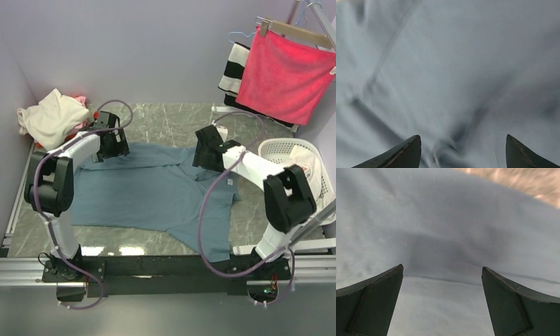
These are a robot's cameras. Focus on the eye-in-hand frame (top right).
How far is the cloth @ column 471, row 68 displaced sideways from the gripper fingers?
For the cloth @ column 471, row 68: 0.006 m right.
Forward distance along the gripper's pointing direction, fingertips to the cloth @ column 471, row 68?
0.072 m forward.
